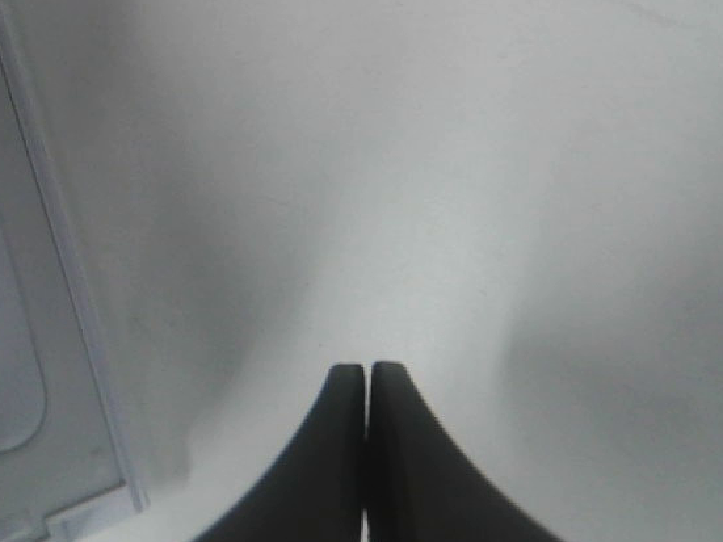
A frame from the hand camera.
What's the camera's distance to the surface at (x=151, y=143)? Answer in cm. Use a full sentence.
The camera is separated from the surface at (x=151, y=143) by 22.9 centimetres.
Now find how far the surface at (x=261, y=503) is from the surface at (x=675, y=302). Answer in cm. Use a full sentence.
The Euclidean distance from the surface at (x=675, y=302) to the surface at (x=261, y=503) measures 13.2 centimetres.
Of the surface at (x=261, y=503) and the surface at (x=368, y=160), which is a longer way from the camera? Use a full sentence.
Looking at the surface at (x=261, y=503) and the surface at (x=368, y=160), the one further back is the surface at (x=368, y=160).
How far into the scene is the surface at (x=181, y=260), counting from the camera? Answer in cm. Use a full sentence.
The photo places the surface at (x=181, y=260) at a depth of 22.2 centimetres.
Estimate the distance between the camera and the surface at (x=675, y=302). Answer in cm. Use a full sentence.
The distance from the camera to the surface at (x=675, y=302) is 16.9 centimetres.
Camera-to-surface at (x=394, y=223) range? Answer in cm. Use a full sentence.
From the lens, the surface at (x=394, y=223) is about 19.6 centimetres away.
